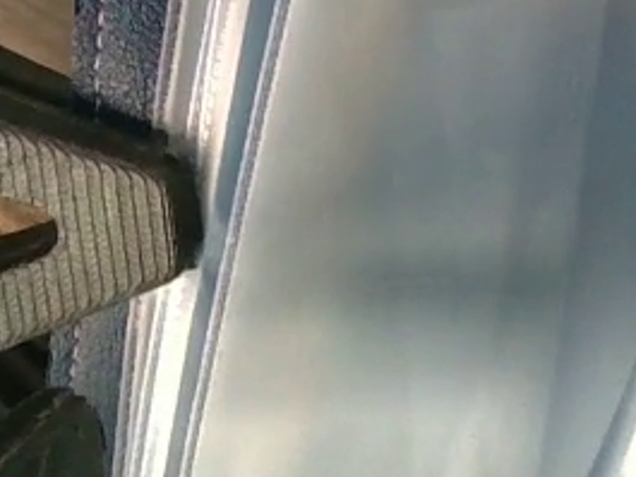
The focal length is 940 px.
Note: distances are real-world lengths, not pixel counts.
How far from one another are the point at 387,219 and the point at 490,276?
0.01m

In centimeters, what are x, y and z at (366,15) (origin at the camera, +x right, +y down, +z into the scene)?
(0.5, -2.4, 9.8)

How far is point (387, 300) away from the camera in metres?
0.12

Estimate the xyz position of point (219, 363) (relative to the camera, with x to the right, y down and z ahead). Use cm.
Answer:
(-1.2, 1.5, 12.2)

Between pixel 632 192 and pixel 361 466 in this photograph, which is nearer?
pixel 632 192

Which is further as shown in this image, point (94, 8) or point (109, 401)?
point (109, 401)

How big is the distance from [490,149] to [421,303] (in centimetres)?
2.2

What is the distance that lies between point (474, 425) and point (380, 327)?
0.02 m

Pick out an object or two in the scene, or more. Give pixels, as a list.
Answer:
- clear plastic sleeves (428, 279)

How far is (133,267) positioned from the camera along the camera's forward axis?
11.7 centimetres

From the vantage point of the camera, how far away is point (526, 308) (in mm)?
112

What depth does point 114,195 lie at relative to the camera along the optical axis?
0.370ft

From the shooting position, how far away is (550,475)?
125mm

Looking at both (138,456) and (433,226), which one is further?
(138,456)

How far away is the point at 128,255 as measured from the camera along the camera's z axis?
116 millimetres

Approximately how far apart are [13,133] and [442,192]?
0.05 m

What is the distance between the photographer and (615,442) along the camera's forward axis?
4.90 inches

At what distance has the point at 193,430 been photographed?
129 millimetres
